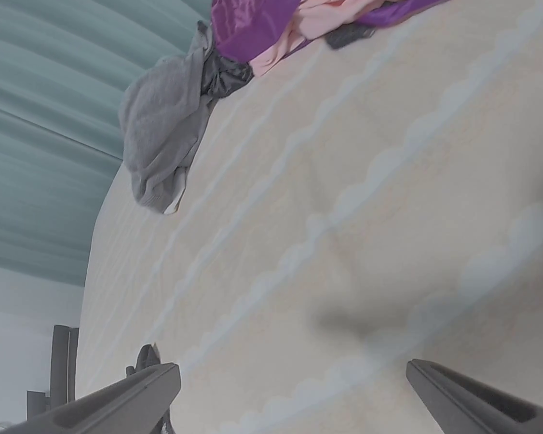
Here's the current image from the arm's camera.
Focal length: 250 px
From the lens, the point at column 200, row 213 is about 27.8 cm away.
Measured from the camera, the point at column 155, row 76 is 33.5 cm away.
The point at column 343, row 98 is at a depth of 17.5 cm.
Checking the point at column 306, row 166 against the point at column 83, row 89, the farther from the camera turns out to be the point at column 83, row 89.
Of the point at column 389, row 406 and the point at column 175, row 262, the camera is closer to the point at column 389, row 406.
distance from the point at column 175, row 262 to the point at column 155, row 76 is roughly 27.6 cm
